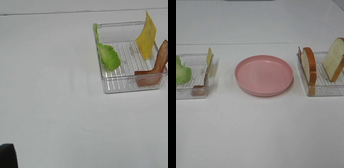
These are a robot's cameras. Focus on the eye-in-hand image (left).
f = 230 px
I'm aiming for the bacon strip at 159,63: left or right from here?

Looks like right.

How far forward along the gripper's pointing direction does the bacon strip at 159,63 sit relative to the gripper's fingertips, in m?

0.365 meters from the fingertips.

